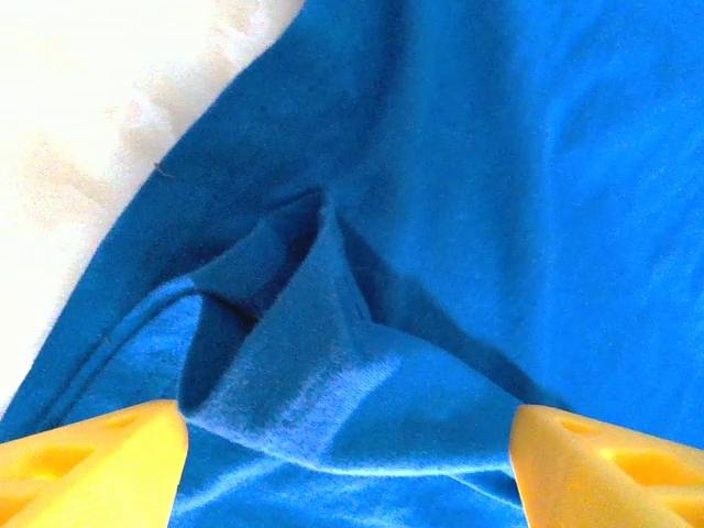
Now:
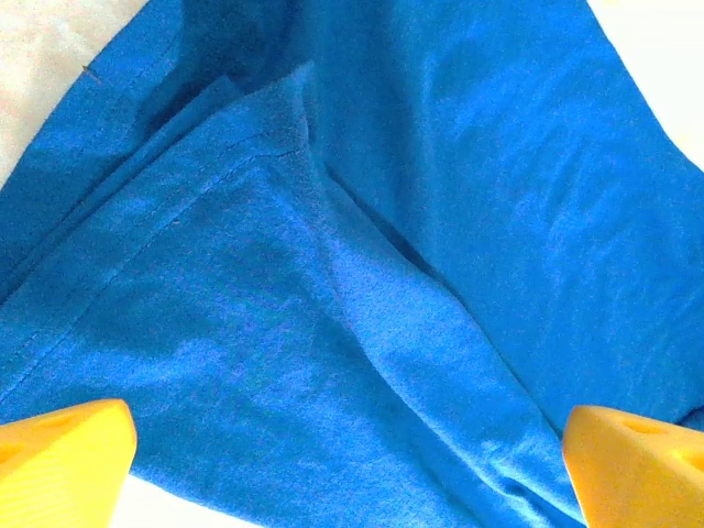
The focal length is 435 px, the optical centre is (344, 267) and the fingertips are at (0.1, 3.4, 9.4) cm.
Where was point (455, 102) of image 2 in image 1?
[585, 155]
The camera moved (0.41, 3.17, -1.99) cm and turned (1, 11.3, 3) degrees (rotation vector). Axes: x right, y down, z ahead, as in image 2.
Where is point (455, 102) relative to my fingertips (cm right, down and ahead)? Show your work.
In image 1: (585, 155)
Lens distortion: small
Corrected for the turn = (585, 155) rotated by (-1, -11.3, -3) degrees = (477, 162)
Disparity in y = 162 − 102 = 60 px
Pixels from centre = 162 − 267 = -105 px
Depth = (focal length × move down − pixels from centre × move ahead) ÷ disparity = (435 × 3.17 − (-105) × (-1.99)) ÷ 60 = (1378.95 − 208.95) ÷ 60 = 1170 ÷ 60 = 19.5 cm
Right of the camera = (x − centre x) × depth ÷ focal length = (455 − 344) × 19.5 ÷ 435 = 5.0 cm
Down from the camera = (y − centre y) × depth ÷ focal length = (102 − 267) × 19.5 ÷ 435 = -7.4 cm
Offset = (right, down, depth) − fingertips = (5.0, -7.4, 19.5) − (0.1, 3.4, 9.4) = (4.9, -10.8, 10.1) cm
Would closing now pinch that exact spot? no
